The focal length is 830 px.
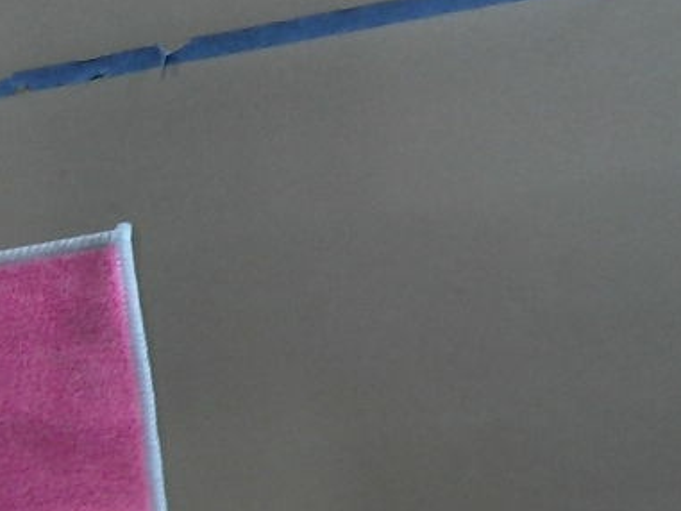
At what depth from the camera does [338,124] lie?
1.068 ft

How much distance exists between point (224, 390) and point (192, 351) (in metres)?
0.020

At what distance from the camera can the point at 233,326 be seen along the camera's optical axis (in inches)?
12.60

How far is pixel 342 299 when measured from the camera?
0.313 meters

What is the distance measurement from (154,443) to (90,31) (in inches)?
6.85

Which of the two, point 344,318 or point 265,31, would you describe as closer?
point 344,318

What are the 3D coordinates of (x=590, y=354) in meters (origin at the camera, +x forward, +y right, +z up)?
(0.292, 0.089, -0.035)

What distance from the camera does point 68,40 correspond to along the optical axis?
355mm

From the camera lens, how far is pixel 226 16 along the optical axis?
1.125ft

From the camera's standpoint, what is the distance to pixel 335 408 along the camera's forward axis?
1.006 ft

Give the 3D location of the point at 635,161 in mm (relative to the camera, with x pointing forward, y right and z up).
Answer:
(301, 107, 34)

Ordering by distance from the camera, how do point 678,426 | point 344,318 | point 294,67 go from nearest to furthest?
1. point 678,426
2. point 344,318
3. point 294,67

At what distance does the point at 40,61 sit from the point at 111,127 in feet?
0.150

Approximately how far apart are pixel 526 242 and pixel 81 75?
196mm

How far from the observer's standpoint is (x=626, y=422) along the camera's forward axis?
0.286 metres

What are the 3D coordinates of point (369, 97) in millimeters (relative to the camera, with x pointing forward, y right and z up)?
(325, 11, 61)

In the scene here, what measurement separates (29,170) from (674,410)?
269 mm

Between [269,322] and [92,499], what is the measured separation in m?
0.096

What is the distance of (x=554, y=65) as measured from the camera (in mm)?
313

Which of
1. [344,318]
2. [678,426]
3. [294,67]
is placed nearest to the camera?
[678,426]

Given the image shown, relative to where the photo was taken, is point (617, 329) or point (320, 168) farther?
point (320, 168)

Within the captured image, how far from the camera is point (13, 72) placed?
14.10 inches
